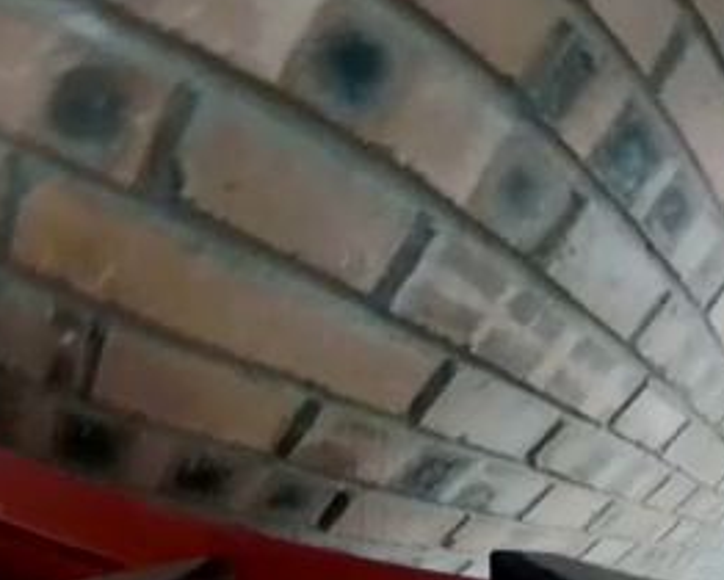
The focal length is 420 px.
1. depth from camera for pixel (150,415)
I'd estimate 21.4 centimeters.
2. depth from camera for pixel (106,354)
I'd estimate 19.4 centimeters.
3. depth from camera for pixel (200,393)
I'd estimate 21.5 centimeters.
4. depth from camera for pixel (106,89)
I'd estimate 15.1 centimeters.
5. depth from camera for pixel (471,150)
I'd estimate 19.4 centimeters.
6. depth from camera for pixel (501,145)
I'd estimate 19.6 centimeters.
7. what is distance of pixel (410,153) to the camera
Approximately 19.0 centimeters.
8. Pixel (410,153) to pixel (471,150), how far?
I get 3.0 centimeters.
